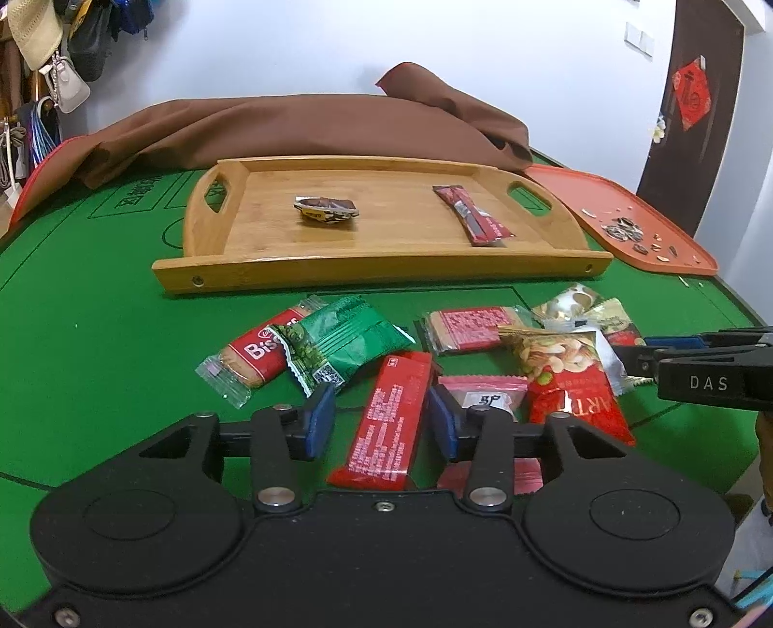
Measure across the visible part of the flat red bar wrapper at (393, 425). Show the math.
True size ~ 2.4 cm
Endpoints: (363, 411), (417, 437)
Size in pixels = sqrt((417 - 363)**2 + (437 - 411)**2) = 60 px
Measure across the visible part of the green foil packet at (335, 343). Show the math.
True size ~ 4.9 cm
Endpoints: (301, 365), (383, 315)
Size in pixels = sqrt((383 - 301)**2 + (365 - 315)**2) = 96 px
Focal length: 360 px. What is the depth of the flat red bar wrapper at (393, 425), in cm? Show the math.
Distance = focal length * true size / size in pixels = 360 * 2.4 / 60 = 14.4 cm
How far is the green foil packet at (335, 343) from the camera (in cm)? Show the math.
Distance = focal length * true size / size in pixels = 360 * 4.9 / 96 = 18.4 cm
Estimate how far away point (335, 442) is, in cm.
15.0
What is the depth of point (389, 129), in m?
0.513
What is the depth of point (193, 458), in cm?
6.7
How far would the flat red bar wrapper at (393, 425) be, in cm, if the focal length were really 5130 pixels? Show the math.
Distance = focal length * true size / size in pixels = 5130 * 2.4 / 60 = 205.2 cm
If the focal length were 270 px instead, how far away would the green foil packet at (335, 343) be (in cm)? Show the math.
Distance = focal length * true size / size in pixels = 270 * 4.9 / 96 = 13.8 cm
